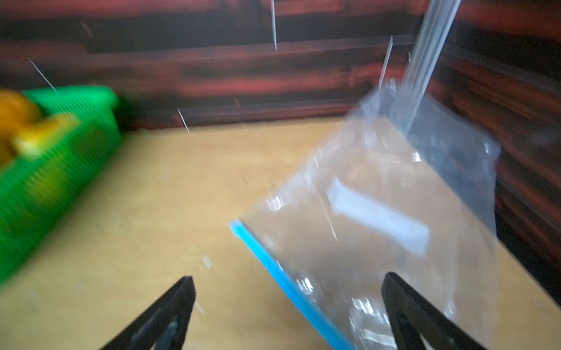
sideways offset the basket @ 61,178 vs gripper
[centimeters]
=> The side offset from the fingertips to the basket @ 61,178 works out to 32.9 cm left.
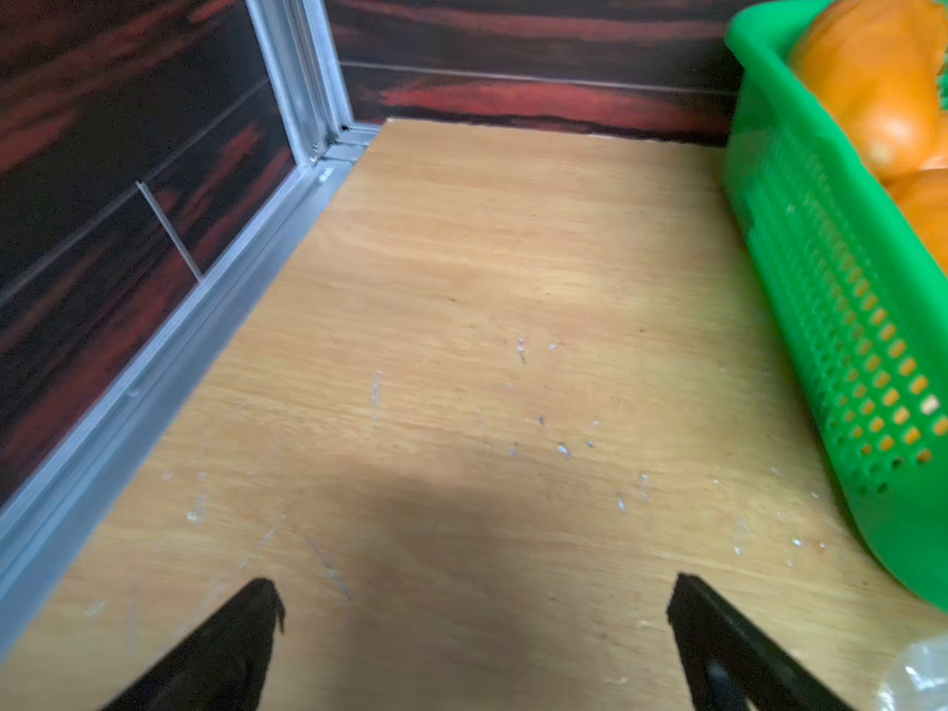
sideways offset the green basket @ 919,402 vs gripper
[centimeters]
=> The side offset from the fingertips to the green basket @ 919,402 works out to 14.9 cm right.
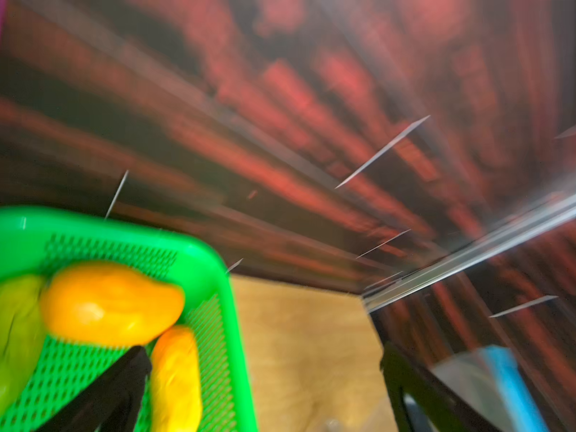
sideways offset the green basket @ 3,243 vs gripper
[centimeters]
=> The side offset from the fingertips to the green basket @ 3,243 works out to 22.6 cm left.
